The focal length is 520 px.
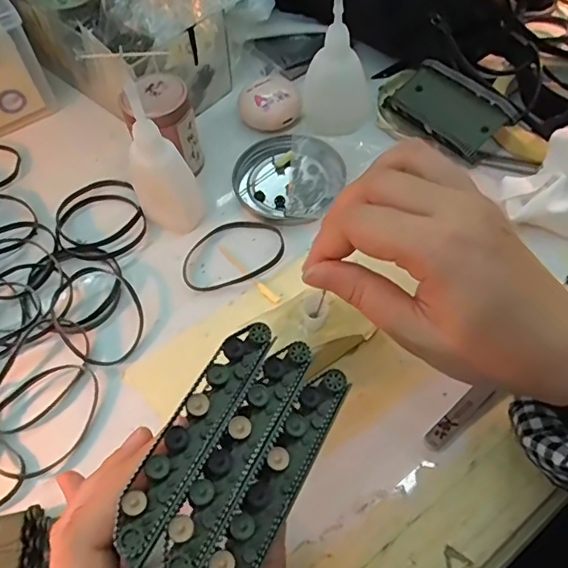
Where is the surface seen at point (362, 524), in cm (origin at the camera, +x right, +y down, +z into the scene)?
(3.9, 12.0, 25.7)

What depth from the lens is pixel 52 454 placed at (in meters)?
0.283

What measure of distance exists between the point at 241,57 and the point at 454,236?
12.25 inches

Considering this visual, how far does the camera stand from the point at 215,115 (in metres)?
0.417

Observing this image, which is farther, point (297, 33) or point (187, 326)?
point (297, 33)

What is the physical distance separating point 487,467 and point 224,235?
21.3 centimetres

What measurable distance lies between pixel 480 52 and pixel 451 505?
0.336m

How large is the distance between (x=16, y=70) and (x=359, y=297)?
32.9 cm

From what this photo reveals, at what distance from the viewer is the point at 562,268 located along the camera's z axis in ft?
1.077

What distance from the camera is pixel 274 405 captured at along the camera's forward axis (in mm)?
196

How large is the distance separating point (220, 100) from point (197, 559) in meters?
0.354

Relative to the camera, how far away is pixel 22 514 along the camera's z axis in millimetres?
258

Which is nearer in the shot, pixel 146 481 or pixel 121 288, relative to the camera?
pixel 146 481

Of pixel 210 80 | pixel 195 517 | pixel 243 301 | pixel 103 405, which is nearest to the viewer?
pixel 195 517

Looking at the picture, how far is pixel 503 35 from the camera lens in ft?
1.250

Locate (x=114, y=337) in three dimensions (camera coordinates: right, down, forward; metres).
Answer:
(-0.104, 0.033, 0.317)

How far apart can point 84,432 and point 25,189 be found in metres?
0.198

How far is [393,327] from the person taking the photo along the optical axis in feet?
0.747

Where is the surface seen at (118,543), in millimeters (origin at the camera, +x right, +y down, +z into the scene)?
(-51, 80, 160)

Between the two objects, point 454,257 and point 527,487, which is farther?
point 527,487

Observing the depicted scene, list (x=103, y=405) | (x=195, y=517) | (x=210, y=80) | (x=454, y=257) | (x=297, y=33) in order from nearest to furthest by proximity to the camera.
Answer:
(x=195, y=517)
(x=454, y=257)
(x=103, y=405)
(x=210, y=80)
(x=297, y=33)

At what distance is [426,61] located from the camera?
38.6cm

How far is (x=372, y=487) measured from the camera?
0.269 m
